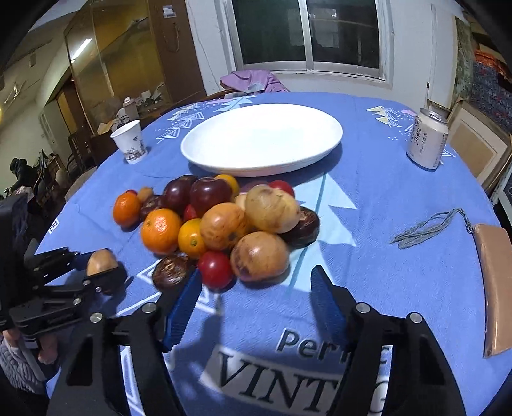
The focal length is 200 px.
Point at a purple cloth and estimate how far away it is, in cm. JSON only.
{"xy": [253, 82], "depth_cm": 94.6}
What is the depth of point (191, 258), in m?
0.168
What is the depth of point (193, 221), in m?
0.171
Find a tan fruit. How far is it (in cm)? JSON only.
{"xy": [101, 262], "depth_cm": 14.7}
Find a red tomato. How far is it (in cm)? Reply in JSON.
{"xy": [216, 269], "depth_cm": 14.6}
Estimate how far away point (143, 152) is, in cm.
37.2
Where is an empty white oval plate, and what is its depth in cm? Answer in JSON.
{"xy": [262, 141], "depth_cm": 31.2}
